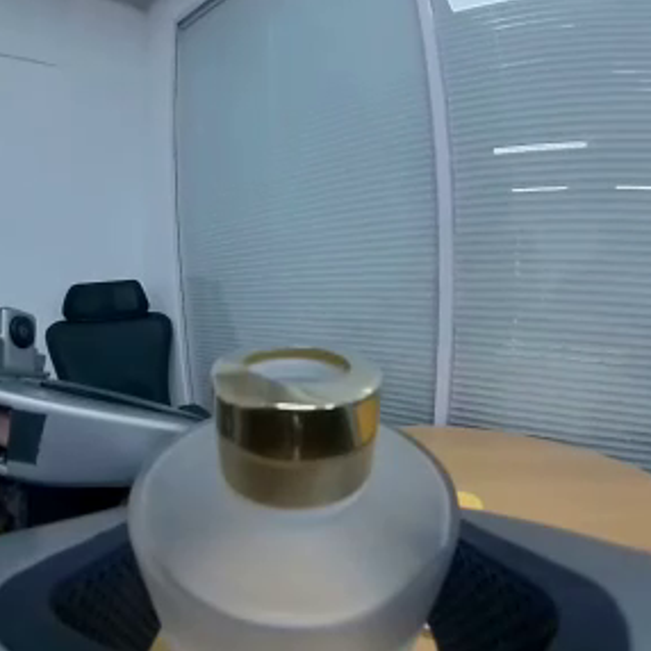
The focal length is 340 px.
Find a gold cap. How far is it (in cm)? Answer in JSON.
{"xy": [297, 415], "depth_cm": 5.5}
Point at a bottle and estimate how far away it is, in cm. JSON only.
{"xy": [292, 531], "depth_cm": 5.7}
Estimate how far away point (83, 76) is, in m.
1.194
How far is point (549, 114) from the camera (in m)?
0.602
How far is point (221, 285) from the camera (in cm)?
131.3
